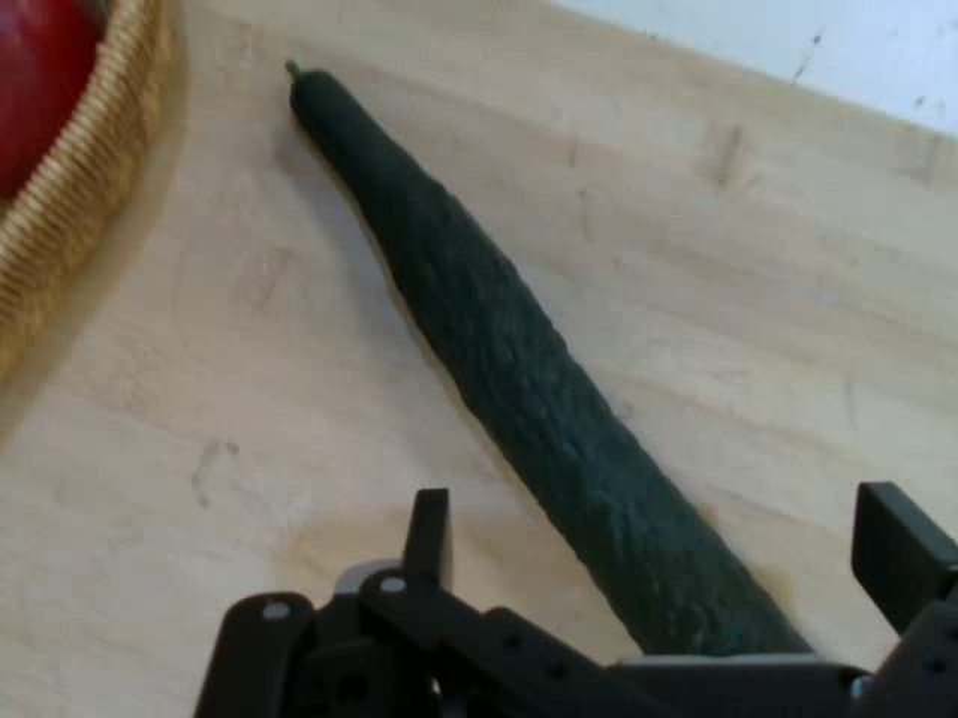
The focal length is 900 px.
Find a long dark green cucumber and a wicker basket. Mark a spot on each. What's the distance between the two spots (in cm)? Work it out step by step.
Long dark green cucumber: at (517, 374), depth: about 26.7 cm
Wicker basket: at (75, 225), depth: about 26.7 cm
Difference across the image: about 13.6 cm
Depth difference = 26.7 - 26.7 = 0.0 cm
Straight-line distance = sqrt(difference across the image^2 + depth difference^2) = sqrt(13.6^2 + 0.0^2) = 13.6 cm
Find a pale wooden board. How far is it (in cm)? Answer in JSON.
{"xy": [720, 314], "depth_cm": 30.4}
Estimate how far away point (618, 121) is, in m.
0.321
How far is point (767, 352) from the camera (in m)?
0.301
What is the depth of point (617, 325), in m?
0.305
